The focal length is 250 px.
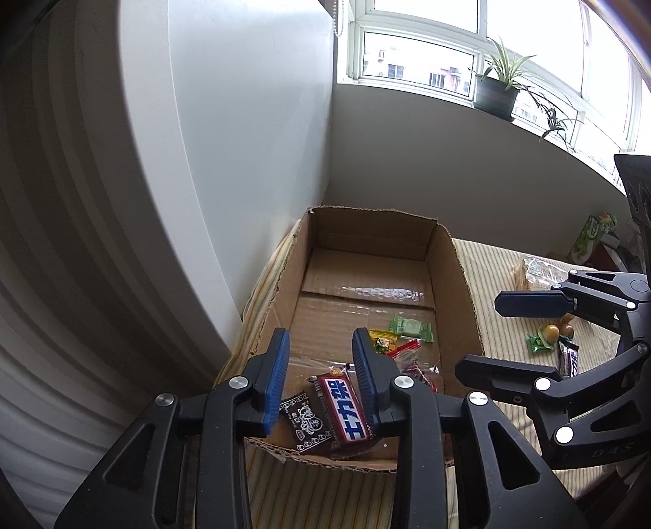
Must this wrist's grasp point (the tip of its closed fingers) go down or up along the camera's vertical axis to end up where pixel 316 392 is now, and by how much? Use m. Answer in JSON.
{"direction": "down", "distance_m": 0.061}

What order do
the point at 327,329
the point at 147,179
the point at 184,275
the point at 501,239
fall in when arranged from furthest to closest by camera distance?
1. the point at 501,239
2. the point at 327,329
3. the point at 184,275
4. the point at 147,179

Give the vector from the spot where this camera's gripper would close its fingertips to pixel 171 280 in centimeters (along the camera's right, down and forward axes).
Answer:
(-9.2, -2.9, 0.4)

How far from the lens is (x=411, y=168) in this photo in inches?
26.47

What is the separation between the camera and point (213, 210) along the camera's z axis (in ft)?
0.530

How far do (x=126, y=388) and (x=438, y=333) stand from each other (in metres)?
0.356

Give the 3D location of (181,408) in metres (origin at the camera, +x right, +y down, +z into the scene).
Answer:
(-0.045, 0.045, 0.063)

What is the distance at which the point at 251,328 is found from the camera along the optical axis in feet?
0.748

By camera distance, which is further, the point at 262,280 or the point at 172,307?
the point at 262,280

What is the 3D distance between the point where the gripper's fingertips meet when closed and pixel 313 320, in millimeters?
118

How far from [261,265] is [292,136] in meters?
0.193

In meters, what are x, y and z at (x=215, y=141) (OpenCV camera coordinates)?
(-0.072, -0.088, 0.144)

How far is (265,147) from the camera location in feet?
0.766

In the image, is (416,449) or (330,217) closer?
(416,449)

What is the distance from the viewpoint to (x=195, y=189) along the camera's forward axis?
0.135m

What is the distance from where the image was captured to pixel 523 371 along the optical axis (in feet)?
0.240

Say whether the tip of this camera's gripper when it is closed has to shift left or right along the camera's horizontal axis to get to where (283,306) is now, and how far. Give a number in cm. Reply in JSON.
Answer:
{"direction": "left", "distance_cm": 3.3}

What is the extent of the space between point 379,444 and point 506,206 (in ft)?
2.820

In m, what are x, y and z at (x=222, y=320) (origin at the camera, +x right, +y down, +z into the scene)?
(-0.077, 0.039, 0.182)

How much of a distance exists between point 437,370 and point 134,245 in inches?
10.20

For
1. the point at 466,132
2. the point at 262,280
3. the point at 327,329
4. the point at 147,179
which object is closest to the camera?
the point at 147,179

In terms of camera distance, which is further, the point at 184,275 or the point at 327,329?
the point at 327,329

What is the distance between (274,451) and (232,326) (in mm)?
116

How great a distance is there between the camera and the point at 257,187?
0.235 m

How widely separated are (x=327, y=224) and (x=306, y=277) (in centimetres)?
7.1

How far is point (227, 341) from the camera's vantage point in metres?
0.191

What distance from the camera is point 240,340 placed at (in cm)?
21.5
